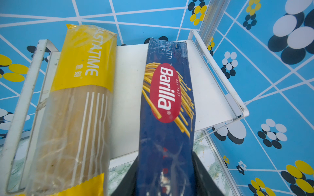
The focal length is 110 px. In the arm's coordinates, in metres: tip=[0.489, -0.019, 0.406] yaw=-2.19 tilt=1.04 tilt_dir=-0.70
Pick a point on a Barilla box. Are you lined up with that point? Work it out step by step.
Barilla box: pixel (168, 104)
Spot straight below the gripper: (164, 157)
Offset right in the picture ≈ 0.000 m
Offset up in the picture ≈ 0.033 m
Picture right, in the arm's axes = (cos(yaw), sin(yaw)) = (cos(-2.19), sin(-2.19)) = (-0.580, -0.814)
Picture up, in the arm's axes = (-sin(yaw), cos(yaw)) = (0.814, -0.580)
Move = offset right × picture right + offset up × picture up = 0.000 × (-0.580, -0.814) + 0.033 × (0.814, -0.580) = (0.027, -0.019) m
Goal = tip + move = (0.489, -0.019) + (0.027, -0.019) = (0.516, -0.038) m
Length of the move = √(0.027² + (-0.019)²) = 0.033 m
Lined up (within 0.02 m)? 0.033 ≥ 0.02, so no
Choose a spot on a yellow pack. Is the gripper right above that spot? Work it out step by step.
Yellow pack: pixel (81, 101)
Spot straight below the gripper: (164, 157)
Offset right in the picture ≈ -0.095 m
Offset up in the picture ≈ 0.056 m
Picture right, in the arm's axes = (cos(yaw), sin(yaw)) = (cos(-2.19), sin(-2.19)) = (-0.580, -0.814)
Picture up, in the arm's axes = (-sin(yaw), cos(yaw)) = (0.814, -0.580)
Move = offset right × picture right + offset up × picture up = -0.095 × (-0.580, -0.814) + 0.056 × (0.814, -0.580) = (0.101, 0.045) m
Goal = tip + move = (0.489, -0.019) + (0.101, 0.045) = (0.590, 0.026) m
Length of the move = √(0.101² + 0.045²) = 0.111 m
Lined up (within 0.02 m)? 0.111 ≥ 0.02, so no
